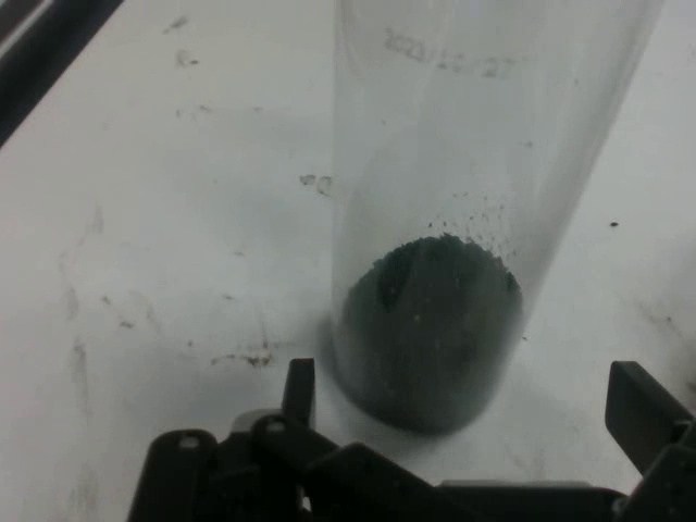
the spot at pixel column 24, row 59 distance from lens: 53.8 centimeters
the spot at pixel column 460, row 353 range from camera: 20.0 centimeters
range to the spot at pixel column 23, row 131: 32.5 centimeters
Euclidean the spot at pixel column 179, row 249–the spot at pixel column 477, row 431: 14.1 centimeters
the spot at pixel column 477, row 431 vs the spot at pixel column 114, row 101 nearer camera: the spot at pixel column 477, row 431
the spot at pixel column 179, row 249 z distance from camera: 27.8 centimeters
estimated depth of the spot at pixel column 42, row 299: 26.0 centimeters
